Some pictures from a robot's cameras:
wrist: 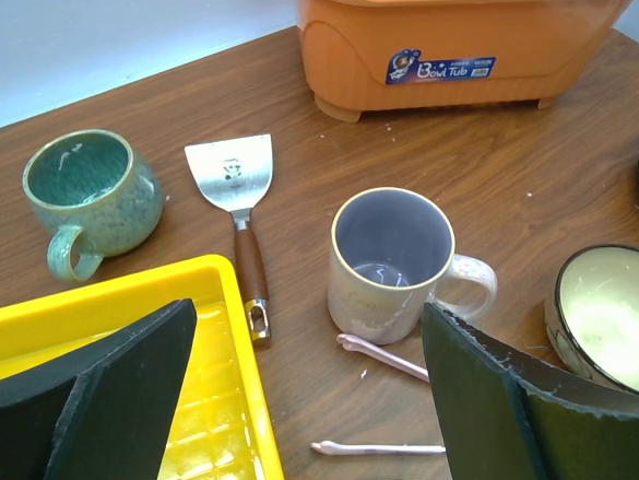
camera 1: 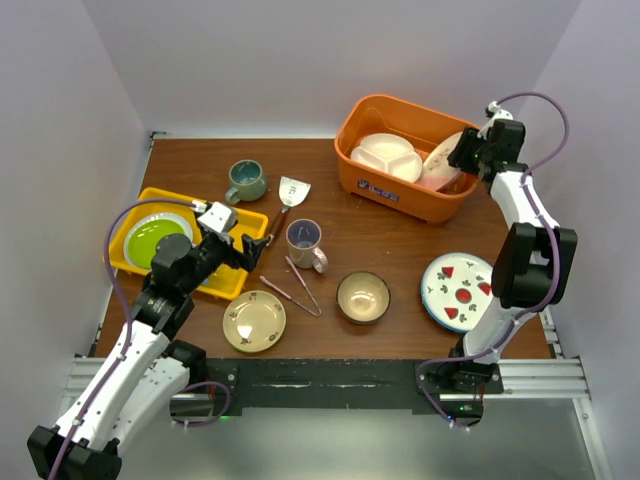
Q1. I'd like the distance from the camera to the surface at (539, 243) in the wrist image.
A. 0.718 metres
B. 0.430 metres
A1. B. 0.430 metres

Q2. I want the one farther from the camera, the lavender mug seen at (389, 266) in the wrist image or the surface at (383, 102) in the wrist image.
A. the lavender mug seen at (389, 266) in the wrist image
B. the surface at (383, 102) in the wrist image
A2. B. the surface at (383, 102) in the wrist image

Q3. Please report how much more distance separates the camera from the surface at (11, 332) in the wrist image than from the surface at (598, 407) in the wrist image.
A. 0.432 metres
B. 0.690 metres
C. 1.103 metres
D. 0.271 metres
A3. D. 0.271 metres

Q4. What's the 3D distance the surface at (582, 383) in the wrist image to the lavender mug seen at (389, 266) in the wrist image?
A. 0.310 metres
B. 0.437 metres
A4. A. 0.310 metres

